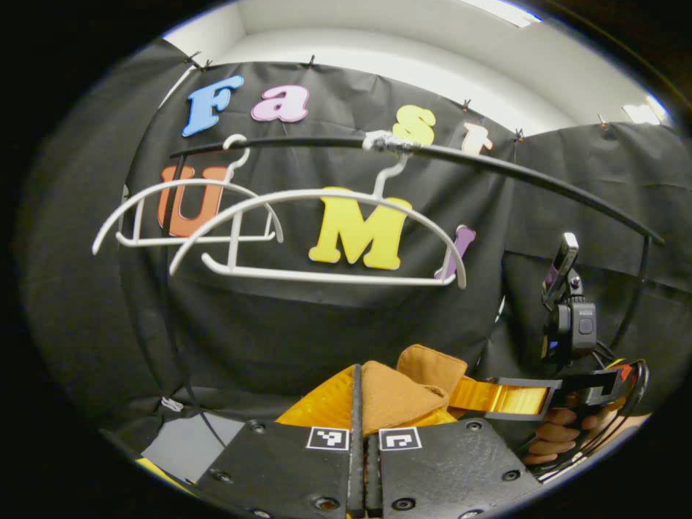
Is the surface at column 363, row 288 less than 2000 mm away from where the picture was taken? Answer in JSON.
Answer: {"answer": true}
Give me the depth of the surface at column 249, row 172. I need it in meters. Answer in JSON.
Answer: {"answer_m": 0.664}
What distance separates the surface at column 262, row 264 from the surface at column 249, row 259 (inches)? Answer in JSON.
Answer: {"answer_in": 2.0}
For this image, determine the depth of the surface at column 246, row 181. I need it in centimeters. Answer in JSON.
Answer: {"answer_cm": 66.6}
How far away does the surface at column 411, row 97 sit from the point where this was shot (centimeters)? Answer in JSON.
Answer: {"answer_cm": 66.8}
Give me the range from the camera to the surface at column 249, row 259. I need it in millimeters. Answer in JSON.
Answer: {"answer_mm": 702}
